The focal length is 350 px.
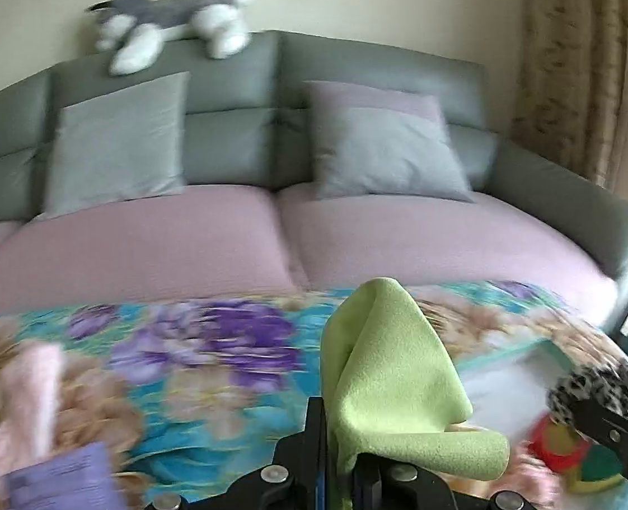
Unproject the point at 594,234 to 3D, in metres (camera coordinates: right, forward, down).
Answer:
(0.734, 0.692, -0.095)

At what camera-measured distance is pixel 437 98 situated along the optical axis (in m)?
0.98

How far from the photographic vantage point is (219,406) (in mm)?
264

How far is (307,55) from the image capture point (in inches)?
37.99

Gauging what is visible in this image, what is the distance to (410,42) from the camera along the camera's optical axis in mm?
1168

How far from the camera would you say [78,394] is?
10.05 inches

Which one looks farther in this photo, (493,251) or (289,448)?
(493,251)

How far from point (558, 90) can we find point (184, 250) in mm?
1577

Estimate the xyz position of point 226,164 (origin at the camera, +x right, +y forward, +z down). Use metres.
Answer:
(-0.237, 0.906, -0.255)

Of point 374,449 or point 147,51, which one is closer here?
point 374,449

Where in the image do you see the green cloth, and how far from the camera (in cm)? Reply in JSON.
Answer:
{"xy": [395, 382], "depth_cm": 9.5}

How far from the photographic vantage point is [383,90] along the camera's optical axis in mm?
892

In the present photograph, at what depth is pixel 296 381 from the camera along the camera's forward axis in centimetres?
29.5

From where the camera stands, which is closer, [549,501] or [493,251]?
[549,501]

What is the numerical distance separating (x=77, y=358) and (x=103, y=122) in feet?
2.33

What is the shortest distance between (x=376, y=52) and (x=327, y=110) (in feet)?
1.24

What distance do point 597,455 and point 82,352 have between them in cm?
50.2

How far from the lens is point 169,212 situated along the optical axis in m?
0.65
